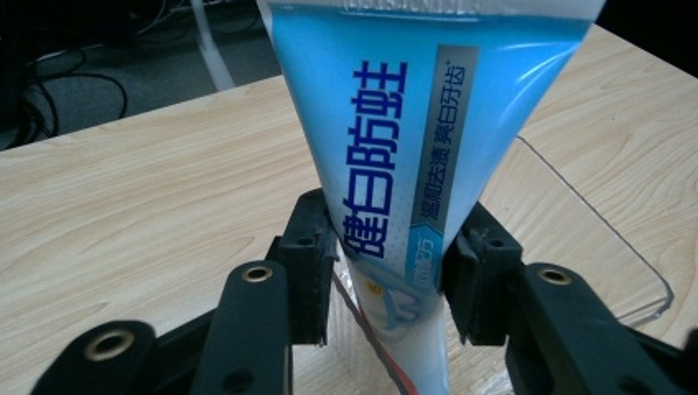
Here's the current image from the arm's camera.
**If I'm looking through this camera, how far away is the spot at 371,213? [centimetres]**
8.1 centimetres.

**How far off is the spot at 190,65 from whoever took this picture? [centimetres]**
Approximately 141.5 centimetres.

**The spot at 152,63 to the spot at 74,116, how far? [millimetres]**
Best guess: 357 millimetres.

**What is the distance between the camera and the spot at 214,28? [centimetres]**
The depth is 158.3 centimetres.

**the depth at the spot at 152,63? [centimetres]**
141.1 centimetres from the camera.

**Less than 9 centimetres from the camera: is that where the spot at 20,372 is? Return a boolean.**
false

